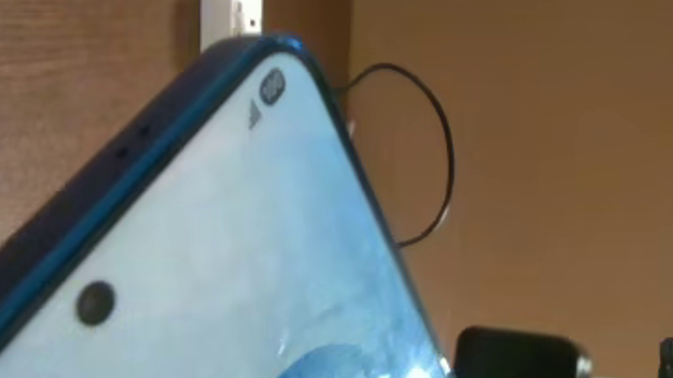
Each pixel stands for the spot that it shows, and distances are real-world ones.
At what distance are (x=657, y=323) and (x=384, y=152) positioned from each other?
0.444 metres

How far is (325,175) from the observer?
2.89 inches

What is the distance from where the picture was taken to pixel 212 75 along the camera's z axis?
0.204ft

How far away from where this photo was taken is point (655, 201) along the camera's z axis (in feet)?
2.422

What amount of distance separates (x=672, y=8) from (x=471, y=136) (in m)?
0.298

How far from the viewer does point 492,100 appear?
783 mm

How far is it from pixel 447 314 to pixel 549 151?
0.934ft

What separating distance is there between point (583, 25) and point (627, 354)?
45.4 cm

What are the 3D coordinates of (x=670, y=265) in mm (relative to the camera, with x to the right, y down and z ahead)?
(444, 103, 750)

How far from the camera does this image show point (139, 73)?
39.5 cm

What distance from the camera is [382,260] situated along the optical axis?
8.5cm

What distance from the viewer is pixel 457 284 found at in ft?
2.830

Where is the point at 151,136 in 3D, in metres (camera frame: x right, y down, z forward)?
(-0.016, -0.005, 0.057)

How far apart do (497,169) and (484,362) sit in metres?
0.627

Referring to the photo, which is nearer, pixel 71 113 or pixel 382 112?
pixel 71 113

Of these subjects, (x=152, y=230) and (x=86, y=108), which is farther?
(x=86, y=108)

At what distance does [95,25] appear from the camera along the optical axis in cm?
35.2

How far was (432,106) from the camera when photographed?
2.634 ft

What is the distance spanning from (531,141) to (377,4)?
279 mm

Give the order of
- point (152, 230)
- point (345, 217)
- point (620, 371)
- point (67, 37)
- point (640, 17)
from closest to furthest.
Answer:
point (152, 230), point (345, 217), point (67, 37), point (640, 17), point (620, 371)

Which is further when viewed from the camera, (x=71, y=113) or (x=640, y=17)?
(x=640, y=17)

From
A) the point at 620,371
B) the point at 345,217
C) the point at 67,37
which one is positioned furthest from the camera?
the point at 620,371

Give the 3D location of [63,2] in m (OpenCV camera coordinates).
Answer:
(-0.138, -0.096, 0.327)
